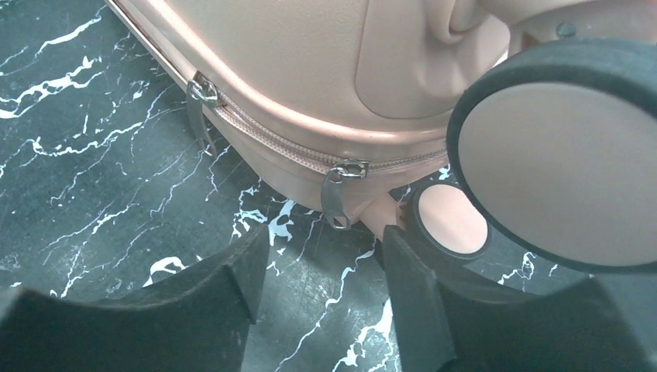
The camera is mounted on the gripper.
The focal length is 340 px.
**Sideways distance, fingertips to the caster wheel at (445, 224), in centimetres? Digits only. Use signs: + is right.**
7.1

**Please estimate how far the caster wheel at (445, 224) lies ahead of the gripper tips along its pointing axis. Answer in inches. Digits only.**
1.1

